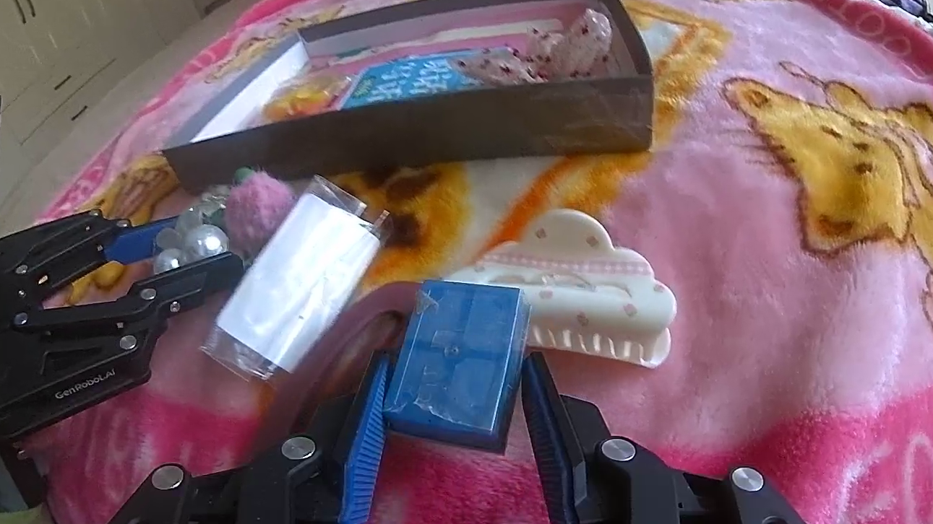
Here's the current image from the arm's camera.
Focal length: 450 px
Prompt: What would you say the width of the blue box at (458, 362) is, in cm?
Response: Looks like 3.1 cm.

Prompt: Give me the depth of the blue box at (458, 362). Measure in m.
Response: It's about 0.106 m away.

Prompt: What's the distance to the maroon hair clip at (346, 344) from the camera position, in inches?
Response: That's 5.8 in.

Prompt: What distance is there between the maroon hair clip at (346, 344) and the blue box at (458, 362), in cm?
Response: It's about 5.7 cm.

